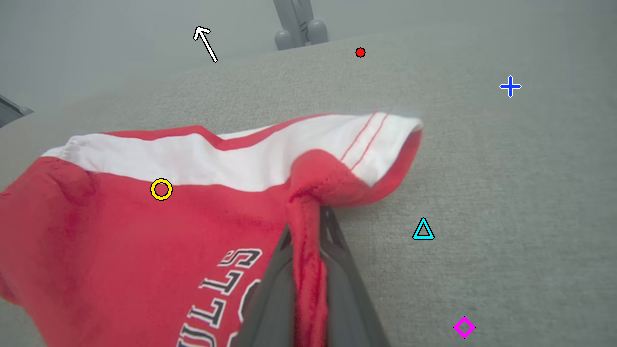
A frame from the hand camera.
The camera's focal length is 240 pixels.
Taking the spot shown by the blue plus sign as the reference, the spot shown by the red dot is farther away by 5.9 centimeters.
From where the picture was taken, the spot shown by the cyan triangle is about 12.6 centimeters away.
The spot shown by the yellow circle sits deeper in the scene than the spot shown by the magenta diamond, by 6.5 centimeters.
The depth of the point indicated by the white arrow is 52.0 centimeters.
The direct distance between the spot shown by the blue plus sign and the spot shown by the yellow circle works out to 25.6 centimeters.
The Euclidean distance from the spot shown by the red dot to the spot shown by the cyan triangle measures 17.8 centimeters.
